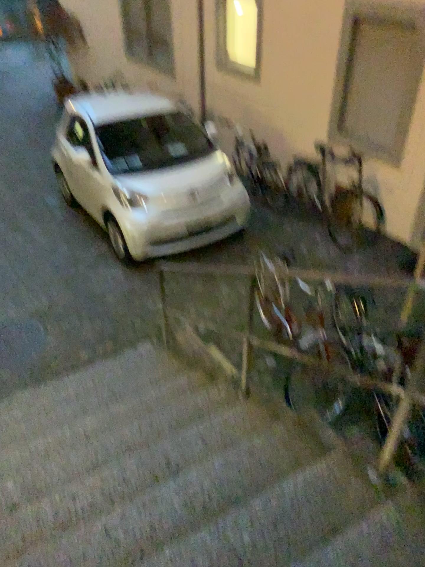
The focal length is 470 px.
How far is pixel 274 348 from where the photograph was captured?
4285 mm

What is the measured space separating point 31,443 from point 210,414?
119 cm

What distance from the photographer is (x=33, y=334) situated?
4.66m

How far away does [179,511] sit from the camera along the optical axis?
190 centimetres

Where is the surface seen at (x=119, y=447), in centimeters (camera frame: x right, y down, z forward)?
(-52, 96, 264)

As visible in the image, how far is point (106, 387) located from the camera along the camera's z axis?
11.9 ft

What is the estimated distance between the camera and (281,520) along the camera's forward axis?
1.69m

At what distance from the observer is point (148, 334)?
455 cm

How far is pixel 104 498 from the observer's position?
2174 mm

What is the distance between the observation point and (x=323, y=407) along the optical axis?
364cm

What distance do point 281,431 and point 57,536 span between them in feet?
3.73

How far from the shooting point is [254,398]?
369 cm

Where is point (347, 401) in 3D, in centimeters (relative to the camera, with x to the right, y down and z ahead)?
(107, 97, 367)

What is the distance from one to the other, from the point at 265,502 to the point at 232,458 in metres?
0.43

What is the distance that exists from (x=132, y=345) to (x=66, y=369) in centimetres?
63

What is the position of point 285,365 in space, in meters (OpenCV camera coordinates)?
(0.64, 0.76, 4.05)

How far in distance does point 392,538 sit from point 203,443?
113cm
